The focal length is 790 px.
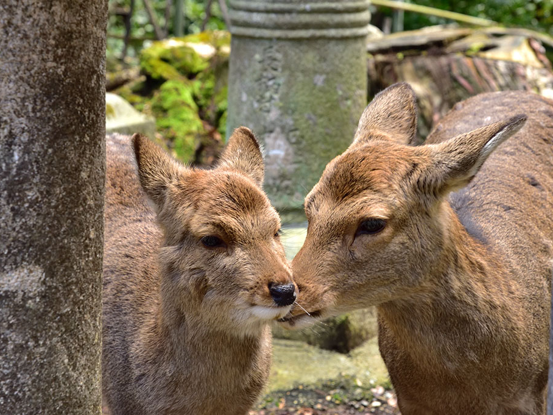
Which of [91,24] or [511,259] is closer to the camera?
[91,24]

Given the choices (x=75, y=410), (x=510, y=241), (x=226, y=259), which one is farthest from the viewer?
(x=510, y=241)

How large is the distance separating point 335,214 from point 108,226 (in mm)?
2011

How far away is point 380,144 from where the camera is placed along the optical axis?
451 cm

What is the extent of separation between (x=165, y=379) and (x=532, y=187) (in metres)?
2.86

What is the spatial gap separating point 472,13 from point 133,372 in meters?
14.7

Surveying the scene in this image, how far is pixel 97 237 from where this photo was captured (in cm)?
323

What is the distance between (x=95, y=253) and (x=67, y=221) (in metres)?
0.25

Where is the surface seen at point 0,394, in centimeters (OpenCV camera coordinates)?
(-103, 70, 297)

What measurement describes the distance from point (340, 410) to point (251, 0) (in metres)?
3.96

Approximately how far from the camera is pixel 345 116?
26.6 ft

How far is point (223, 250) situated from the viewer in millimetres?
4173

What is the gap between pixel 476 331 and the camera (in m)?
4.34

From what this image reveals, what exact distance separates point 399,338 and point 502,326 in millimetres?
573

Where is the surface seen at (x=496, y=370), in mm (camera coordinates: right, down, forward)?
(1223, 906, 4410)

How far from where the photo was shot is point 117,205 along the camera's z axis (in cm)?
565

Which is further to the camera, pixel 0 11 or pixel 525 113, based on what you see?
pixel 525 113

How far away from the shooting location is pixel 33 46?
110 inches

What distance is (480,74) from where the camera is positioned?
9594mm

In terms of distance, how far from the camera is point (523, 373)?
450 centimetres

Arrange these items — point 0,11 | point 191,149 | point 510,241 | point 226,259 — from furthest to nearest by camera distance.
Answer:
point 191,149, point 510,241, point 226,259, point 0,11

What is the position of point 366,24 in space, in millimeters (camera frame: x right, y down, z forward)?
(916, -1870, 8083)

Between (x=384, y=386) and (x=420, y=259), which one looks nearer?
(x=420, y=259)
